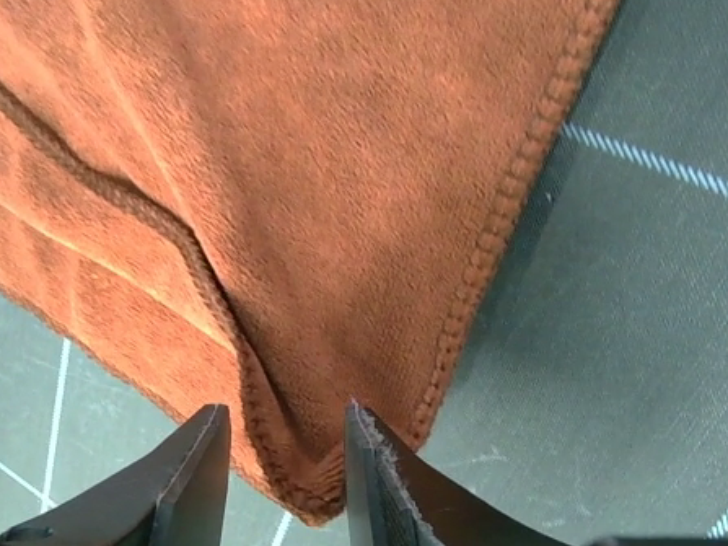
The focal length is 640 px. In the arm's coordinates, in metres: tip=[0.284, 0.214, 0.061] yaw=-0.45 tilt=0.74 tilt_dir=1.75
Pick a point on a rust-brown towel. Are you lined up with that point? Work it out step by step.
Rust-brown towel: at (248, 171)
Going straight down, the gripper lands at: (334, 383)
Gap right in the picture: about -0.027 m
Gap up in the picture: about 0.054 m
Picture right, in the arm's axes = (cos(yaw), sin(yaw)) = (cos(-0.45), sin(-0.45)) = (0.900, -0.435)
Picture up, in the arm's axes = (-sin(yaw), cos(yaw)) = (0.435, 0.900)
Move = gap right * picture right + gap up * picture up = -0.027 * (0.900, -0.435) + 0.054 * (0.435, 0.900) = (-0.001, 0.060) m
Target = tip + move = (0.284, 0.214) + (-0.001, 0.060) = (0.283, 0.274) m
Length of the move = sqrt((-0.001)^2 + 0.060^2) = 0.060 m
Lined up (within 0.02 m)? 0.060 >= 0.02, so no
